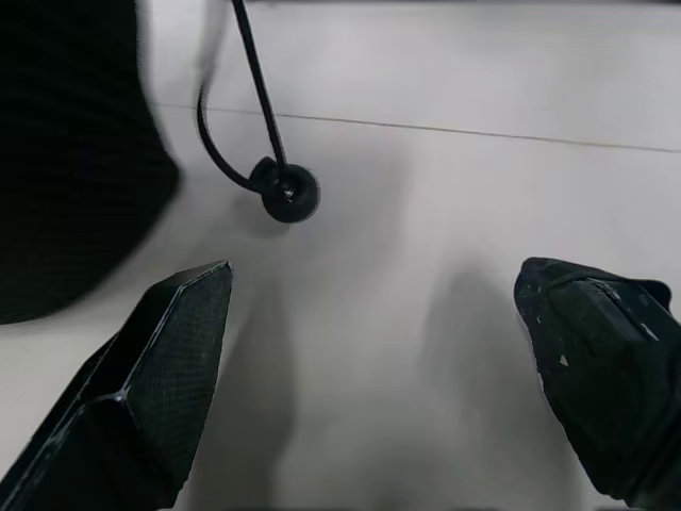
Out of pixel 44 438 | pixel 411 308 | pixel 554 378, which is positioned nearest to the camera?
pixel 44 438

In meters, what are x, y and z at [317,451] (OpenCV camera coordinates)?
(-0.004, 0.042, 0.090)

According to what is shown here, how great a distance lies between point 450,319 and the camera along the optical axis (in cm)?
10.9

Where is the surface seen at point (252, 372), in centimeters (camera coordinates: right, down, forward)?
(-2.0, 2.9, 10.3)

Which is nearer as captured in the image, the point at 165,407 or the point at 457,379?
the point at 165,407

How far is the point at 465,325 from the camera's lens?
0.108 meters

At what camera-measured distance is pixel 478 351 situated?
102 mm

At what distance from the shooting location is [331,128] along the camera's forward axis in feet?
0.559

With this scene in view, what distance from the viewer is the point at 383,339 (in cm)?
10.8

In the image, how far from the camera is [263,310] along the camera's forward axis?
11.5cm

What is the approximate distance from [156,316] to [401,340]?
0.202ft

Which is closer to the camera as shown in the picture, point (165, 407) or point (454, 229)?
point (165, 407)

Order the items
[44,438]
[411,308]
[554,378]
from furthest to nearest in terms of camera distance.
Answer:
[411,308] → [554,378] → [44,438]

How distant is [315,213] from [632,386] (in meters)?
0.096

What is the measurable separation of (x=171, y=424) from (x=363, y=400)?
1.78 inches

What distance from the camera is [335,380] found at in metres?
0.101

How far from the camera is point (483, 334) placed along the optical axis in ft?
0.346

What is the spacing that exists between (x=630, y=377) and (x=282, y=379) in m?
0.070

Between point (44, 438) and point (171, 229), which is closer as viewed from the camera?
point (44, 438)

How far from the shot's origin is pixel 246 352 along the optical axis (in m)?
0.106

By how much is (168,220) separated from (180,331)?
3.16 inches

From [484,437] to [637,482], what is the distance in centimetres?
3.0

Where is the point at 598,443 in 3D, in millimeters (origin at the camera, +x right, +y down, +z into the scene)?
(42, 31, 68)
